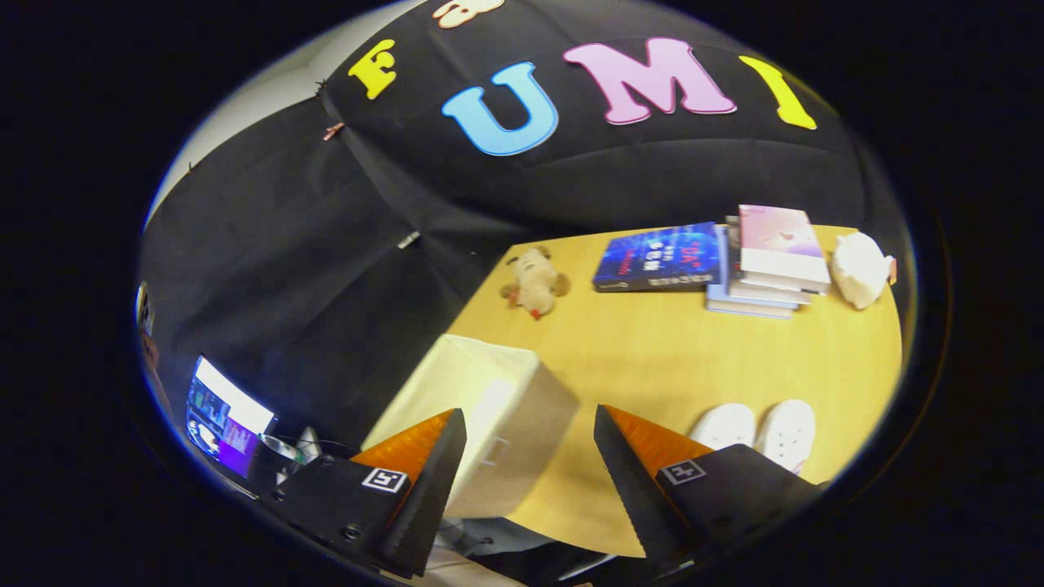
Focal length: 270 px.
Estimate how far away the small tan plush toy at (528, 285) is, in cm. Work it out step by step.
Actual span ~ 14.0 cm
Edges: (508, 300), (554, 268)
Span in the image = sqrt((554 - 508)**2 + (300 - 268)**2) = 56 px
Distance = focal length * actual span / span in the image = 270 * 14.0 / 56 = 67.5 cm
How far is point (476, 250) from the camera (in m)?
1.081
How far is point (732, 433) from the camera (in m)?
0.219
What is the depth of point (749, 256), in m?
0.323
